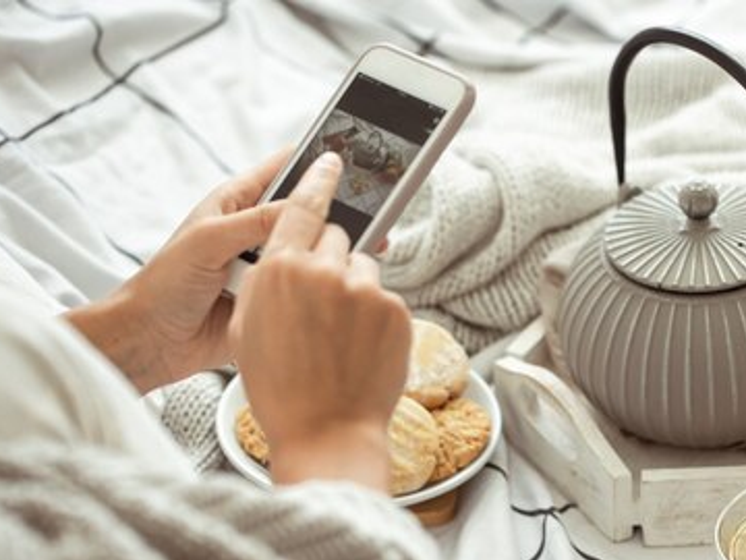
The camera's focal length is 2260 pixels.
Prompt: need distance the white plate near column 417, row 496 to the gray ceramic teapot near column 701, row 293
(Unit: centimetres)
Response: 18.0

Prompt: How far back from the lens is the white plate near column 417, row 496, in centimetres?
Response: 116.2

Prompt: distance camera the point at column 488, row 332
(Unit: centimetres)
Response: 131.1

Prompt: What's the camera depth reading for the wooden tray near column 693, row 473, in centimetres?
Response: 114.5

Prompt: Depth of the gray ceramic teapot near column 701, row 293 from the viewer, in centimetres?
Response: 113.5

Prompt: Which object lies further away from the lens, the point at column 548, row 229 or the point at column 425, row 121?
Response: point at column 548, row 229

